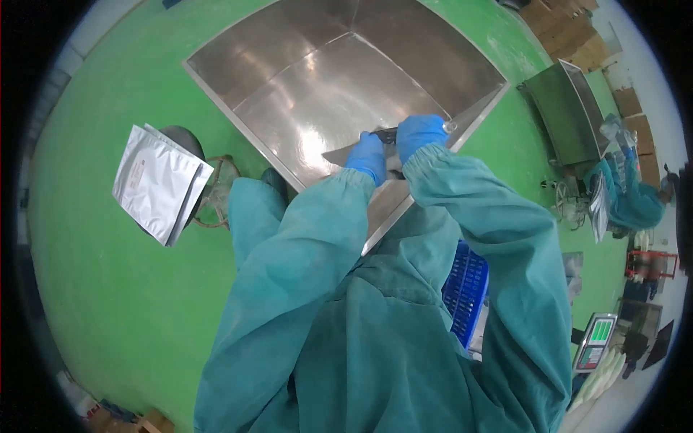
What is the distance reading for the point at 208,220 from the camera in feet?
2.662

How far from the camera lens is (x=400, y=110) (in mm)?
986

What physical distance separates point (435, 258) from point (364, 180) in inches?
10.74

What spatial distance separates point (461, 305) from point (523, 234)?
0.461 metres

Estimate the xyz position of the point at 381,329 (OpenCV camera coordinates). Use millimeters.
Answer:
(42, 178, 330)

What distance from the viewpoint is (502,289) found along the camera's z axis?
199mm

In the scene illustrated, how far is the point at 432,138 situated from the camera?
0.277 m

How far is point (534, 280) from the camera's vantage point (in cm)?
16.9

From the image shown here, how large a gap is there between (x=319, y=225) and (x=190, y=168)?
1.273 ft

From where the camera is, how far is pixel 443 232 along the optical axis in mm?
487

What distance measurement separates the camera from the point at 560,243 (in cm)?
103.1

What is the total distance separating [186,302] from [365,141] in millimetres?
947

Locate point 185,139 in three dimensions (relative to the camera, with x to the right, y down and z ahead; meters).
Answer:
(-0.432, -0.205, 0.414)

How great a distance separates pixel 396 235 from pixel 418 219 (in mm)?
64

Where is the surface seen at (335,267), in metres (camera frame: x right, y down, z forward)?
(-0.030, 0.071, 0.325)

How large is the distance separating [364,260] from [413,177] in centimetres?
30.6

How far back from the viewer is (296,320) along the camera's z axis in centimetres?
27.0

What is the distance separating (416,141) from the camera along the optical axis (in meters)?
0.287
